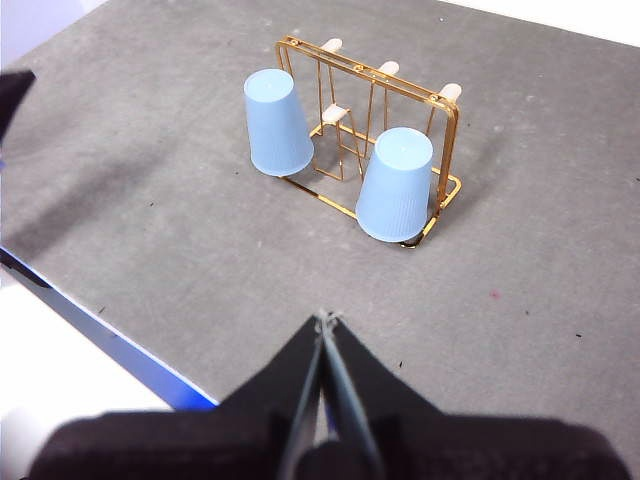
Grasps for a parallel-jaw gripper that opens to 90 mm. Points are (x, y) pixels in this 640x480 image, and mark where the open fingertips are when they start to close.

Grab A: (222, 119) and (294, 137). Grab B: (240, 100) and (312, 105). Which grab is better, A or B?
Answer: B

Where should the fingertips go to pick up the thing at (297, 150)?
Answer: [[237, 117], [309, 103]]

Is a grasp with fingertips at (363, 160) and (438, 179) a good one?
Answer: Yes

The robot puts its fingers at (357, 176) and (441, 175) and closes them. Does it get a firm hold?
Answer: Yes

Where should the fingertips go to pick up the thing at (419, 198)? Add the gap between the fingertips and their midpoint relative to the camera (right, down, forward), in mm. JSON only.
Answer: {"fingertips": [[357, 172], [440, 176]], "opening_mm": 83, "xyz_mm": [71, -64, 454]}

